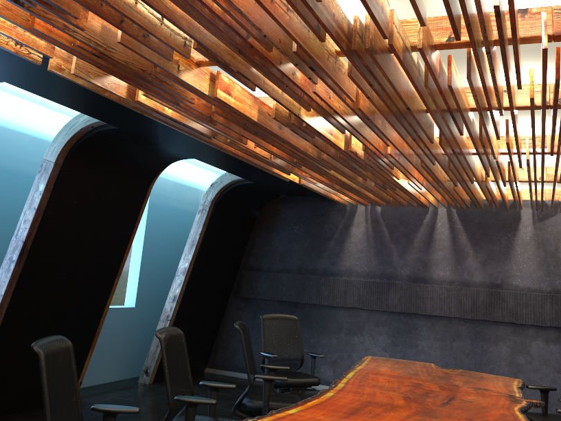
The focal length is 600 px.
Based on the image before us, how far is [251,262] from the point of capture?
10740 millimetres

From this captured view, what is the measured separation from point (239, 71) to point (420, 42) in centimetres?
118

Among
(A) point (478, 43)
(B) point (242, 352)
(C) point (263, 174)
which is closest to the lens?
(A) point (478, 43)

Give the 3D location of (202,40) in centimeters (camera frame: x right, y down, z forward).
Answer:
(-44, -95, 330)

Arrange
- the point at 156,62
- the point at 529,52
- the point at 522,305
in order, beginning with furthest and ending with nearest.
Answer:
1. the point at 522,305
2. the point at 529,52
3. the point at 156,62

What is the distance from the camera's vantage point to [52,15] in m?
3.19

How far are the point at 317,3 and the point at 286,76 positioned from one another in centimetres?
97

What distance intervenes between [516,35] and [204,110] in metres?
2.66

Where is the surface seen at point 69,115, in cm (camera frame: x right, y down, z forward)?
(-282, -128, 800)

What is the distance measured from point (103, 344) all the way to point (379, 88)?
21.6 feet

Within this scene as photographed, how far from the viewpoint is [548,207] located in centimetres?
898

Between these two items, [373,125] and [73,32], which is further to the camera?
[373,125]

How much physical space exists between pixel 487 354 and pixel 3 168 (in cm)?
707

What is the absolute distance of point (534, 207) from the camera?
906 centimetres

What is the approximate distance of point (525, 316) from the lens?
29.3 ft

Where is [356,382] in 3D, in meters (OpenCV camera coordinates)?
(0.67, 1.51, 5.59)

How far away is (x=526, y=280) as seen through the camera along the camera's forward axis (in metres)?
9.00

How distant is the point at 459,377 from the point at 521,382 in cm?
64

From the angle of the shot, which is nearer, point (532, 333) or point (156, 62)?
point (156, 62)

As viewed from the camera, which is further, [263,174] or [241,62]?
[263,174]

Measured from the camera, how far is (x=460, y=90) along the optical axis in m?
4.12

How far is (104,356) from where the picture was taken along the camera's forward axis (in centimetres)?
909

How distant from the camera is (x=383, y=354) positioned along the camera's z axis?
9676 mm
